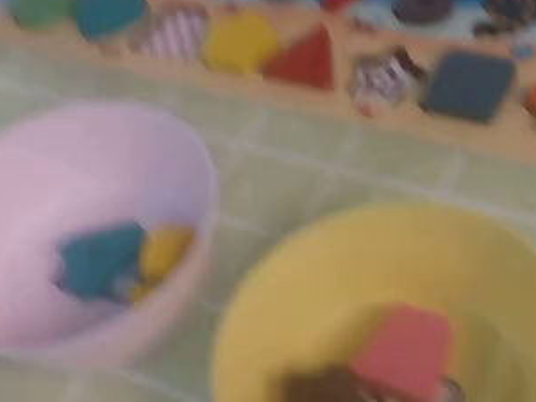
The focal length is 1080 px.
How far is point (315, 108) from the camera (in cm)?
48.5
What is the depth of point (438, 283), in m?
0.408
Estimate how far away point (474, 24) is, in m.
0.496
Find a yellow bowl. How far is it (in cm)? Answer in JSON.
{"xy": [308, 304], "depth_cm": 40.7}
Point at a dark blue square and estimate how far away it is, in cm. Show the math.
Location: (470, 81)
Edges: (433, 77), (506, 93)
Size in pixels = sqrt((506 - 433)^2 + (93 - 77)^2) = 75 px
True size ≈ 3.3 cm
Distance from the camera = focal length * true size / size in pixels = 1080 * 3.3 / 75 = 47.5 cm
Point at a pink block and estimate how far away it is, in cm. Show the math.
Location: (402, 361)
Edges: (370, 340), (446, 365)
Size in pixels = sqrt((446 - 370)^2 + (365 - 340)^2) = 80 px
True size ≈ 2.9 cm
Distance from the camera = focal length * true size / size in pixels = 1080 * 2.9 / 80 = 39.1 cm
